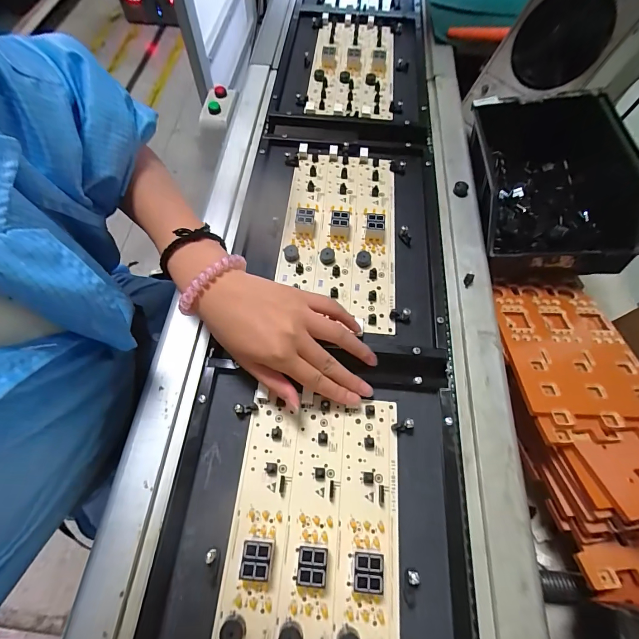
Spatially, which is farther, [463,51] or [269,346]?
[463,51]

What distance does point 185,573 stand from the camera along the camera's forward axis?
253 mm

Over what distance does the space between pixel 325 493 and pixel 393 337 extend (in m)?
0.157

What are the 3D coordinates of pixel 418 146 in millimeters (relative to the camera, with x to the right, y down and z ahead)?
(135, -235, 455)

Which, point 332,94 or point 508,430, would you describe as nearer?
point 508,430

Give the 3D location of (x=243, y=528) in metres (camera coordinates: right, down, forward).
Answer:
(-0.060, 0.166, 0.264)

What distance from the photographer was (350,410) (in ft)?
1.002

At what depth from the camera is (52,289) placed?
0.660ft

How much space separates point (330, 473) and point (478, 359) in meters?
0.173

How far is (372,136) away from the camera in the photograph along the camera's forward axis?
46.3 centimetres

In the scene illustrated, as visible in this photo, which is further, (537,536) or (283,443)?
(537,536)

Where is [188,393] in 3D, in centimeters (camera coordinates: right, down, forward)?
(-11.9, 6.8, 30.3)

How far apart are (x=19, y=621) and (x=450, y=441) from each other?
119.1 centimetres

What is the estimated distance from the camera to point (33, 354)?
0.210m

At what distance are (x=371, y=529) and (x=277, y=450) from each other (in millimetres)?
98

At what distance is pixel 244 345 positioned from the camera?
0.848 ft

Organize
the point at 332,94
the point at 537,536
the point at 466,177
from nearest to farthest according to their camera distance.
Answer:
1. the point at 537,536
2. the point at 466,177
3. the point at 332,94

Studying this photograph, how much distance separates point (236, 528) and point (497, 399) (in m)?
0.247

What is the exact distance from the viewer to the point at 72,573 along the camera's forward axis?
0.871m

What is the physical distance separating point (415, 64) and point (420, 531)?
25.74 inches

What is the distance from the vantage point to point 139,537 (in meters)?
0.253

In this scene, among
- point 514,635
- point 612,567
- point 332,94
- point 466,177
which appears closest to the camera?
point 514,635

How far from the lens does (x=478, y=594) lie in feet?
0.812
